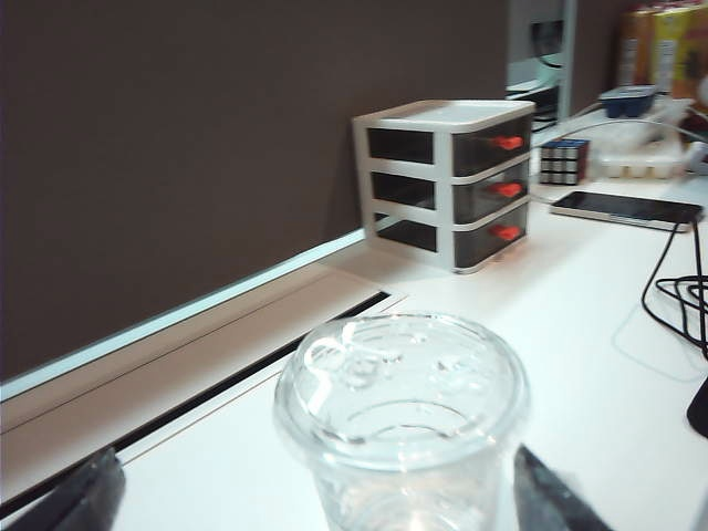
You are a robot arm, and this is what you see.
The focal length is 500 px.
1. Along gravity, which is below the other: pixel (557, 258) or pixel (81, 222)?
It's pixel (557, 258).
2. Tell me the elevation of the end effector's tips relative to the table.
The drop is 16.5 centimeters.
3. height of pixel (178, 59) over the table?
It's 23.5 centimeters up.
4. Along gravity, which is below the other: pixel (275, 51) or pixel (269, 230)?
Pixel (269, 230) is lower.
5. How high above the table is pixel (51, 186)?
It's 15.8 centimeters up.
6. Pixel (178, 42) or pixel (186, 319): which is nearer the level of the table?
Pixel (186, 319) is lower.
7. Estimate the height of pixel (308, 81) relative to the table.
Its height is 20.1 centimeters.
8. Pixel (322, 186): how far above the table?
It's 8.9 centimeters up.
